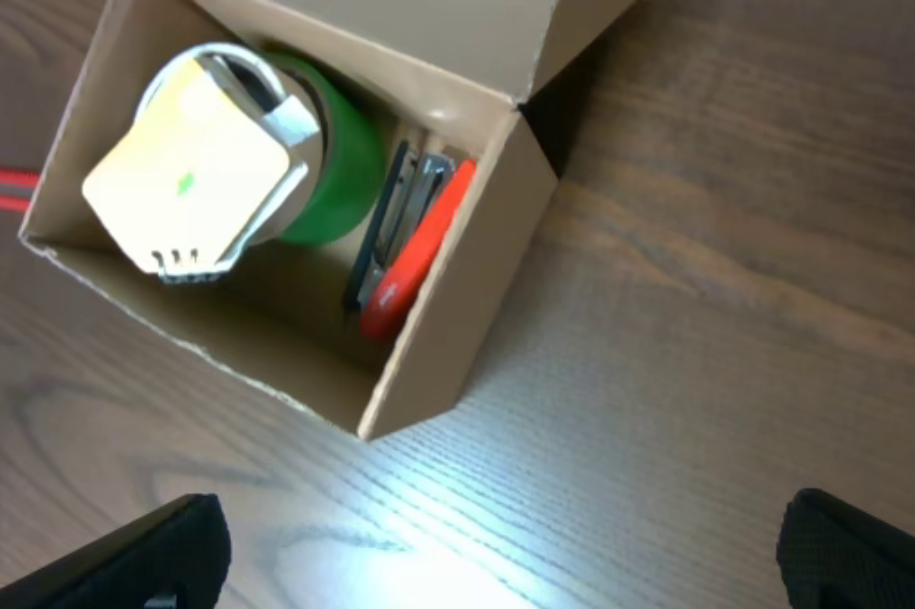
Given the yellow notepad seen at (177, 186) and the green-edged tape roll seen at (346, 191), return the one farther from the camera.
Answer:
green-edged tape roll
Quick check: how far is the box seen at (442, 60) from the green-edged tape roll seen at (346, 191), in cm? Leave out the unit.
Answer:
10.1
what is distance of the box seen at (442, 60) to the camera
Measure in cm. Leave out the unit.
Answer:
20.8
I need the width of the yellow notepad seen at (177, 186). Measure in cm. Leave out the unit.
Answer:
7.4
